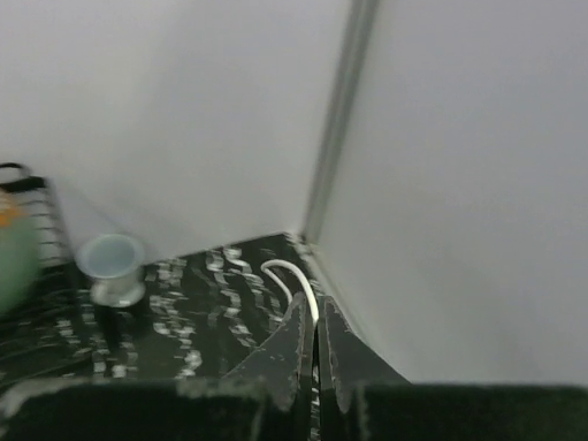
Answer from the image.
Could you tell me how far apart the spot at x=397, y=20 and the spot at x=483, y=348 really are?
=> roughly 16.9 in
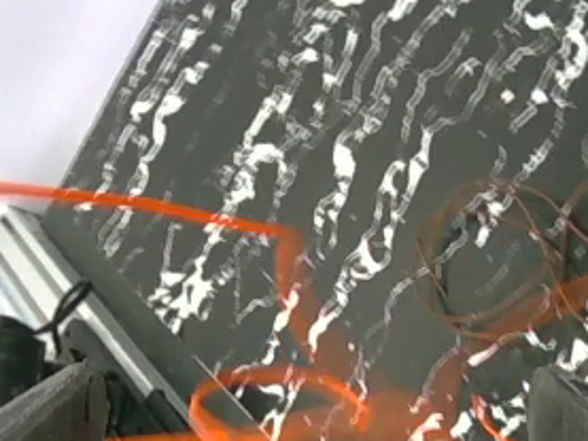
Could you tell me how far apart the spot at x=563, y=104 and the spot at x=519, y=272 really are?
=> roughly 3.9 in
